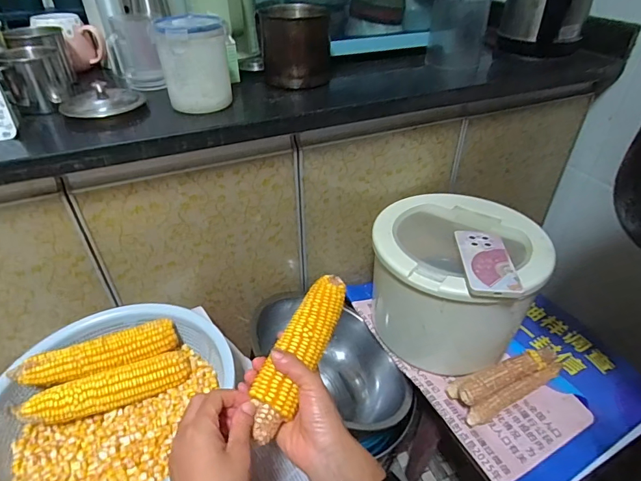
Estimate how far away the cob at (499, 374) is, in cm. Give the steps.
Endpoints: (455, 398), (556, 357)
True span ≈ 18.1 cm
Apparent span = √((556 − 455)² + (398 − 357)²) = 109 px
Focal length ≈ 410 px
Distance from the camera = focal length × true span / apparent span = 410 × 18.1 / 109 = 68.1 cm
